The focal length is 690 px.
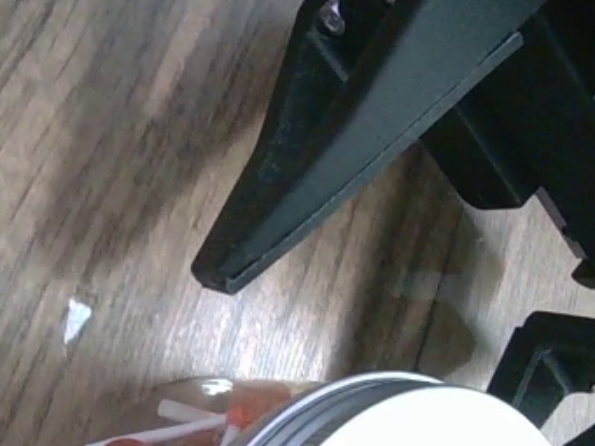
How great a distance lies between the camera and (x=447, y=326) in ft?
0.651

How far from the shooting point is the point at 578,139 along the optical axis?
0.495ft

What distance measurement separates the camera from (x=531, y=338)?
0.184 m

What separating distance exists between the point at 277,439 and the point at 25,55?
0.299ft

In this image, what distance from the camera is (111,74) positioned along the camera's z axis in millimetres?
145

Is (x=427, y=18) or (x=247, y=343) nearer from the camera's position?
(x=427, y=18)

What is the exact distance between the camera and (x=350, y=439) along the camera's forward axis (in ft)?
0.290

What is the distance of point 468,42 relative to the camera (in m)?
0.114

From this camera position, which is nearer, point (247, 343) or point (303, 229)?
point (303, 229)

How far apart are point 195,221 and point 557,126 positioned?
82 millimetres

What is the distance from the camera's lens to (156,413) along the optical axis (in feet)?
0.417

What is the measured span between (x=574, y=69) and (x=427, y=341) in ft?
0.274

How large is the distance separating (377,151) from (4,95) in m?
0.072

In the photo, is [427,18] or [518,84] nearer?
[427,18]

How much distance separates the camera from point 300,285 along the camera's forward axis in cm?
16.8

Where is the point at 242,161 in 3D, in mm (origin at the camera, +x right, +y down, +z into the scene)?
(-13, -14, 162)

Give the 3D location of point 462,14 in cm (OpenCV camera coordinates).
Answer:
(2.6, -3.3, 11.3)

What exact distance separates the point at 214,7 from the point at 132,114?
0.035 m

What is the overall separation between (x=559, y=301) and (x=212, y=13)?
0.150 m

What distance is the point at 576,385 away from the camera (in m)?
0.182

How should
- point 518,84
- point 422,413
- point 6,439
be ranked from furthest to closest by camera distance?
1. point 518,84
2. point 6,439
3. point 422,413

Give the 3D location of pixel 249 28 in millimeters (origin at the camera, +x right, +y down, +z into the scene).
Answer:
(-12, -46, 169)

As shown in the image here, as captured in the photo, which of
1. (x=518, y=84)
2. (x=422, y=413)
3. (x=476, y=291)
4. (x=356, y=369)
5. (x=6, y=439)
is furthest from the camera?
(x=476, y=291)
